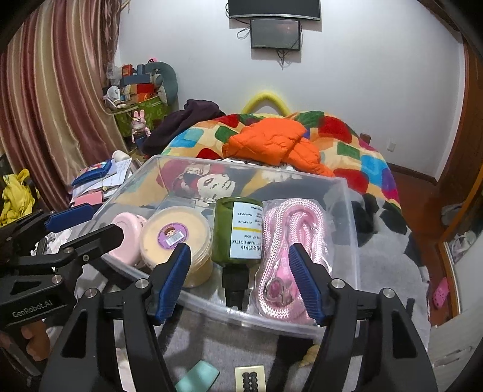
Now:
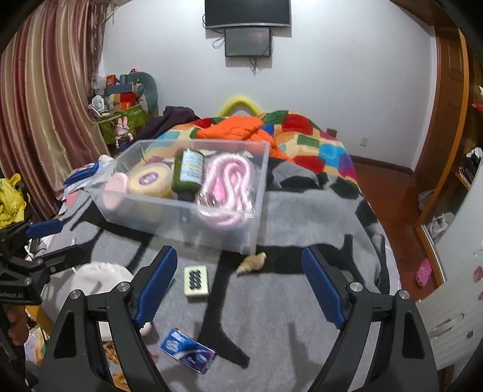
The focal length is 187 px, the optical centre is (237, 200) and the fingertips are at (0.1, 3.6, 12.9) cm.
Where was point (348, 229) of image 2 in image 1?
[411, 292]
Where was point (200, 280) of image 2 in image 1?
[256, 383]
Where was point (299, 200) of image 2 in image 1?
[372, 261]
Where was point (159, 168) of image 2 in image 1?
[189, 216]
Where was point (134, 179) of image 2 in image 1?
[150, 232]
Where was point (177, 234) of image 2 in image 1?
[217, 312]
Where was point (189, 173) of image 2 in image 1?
[244, 244]
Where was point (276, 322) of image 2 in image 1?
out of view
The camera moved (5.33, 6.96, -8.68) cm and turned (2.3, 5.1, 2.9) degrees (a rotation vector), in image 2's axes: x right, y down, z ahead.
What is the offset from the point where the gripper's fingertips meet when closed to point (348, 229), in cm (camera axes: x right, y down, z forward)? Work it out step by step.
In image 1: (411, 292)
Lens distortion: too large to triangulate
Depth by eye ≈ 23.5 cm
Right of the camera ≈ 16.1 cm
Down from the camera ≈ 4.3 cm
From the fingertips = (right, down, depth) − fingertips = (16.1, 4.3, 23.5) − (0.1, 3.6, 12.9) = (16.0, 0.7, 10.6) cm
If I closed now, would that point be between the fingertips? no
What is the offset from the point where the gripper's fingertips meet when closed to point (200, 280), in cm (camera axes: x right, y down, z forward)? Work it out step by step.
In image 1: (256, 383)
Lens distortion: too large to triangulate
Depth by eye ≈ 17.7 cm
Right of the camera ≈ -3.9 cm
Down from the camera ≈ 8.2 cm
From the fingertips = (right, down, depth) − fingertips = (-3.9, 8.2, 17.7) − (0.1, 3.6, 12.9) = (-4.0, 4.6, 4.8) cm
If I closed now, would that point be between the fingertips? no
